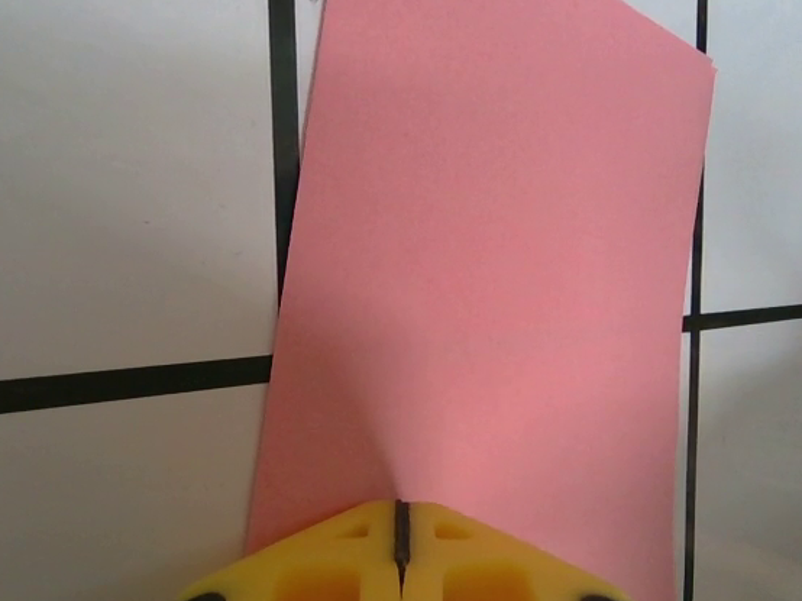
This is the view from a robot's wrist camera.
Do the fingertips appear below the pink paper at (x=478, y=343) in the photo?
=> yes
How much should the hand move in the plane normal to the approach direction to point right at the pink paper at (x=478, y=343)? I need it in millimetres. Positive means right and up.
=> [14, 23]
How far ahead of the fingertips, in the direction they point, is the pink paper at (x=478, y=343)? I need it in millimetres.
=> 22
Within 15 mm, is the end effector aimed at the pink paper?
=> no
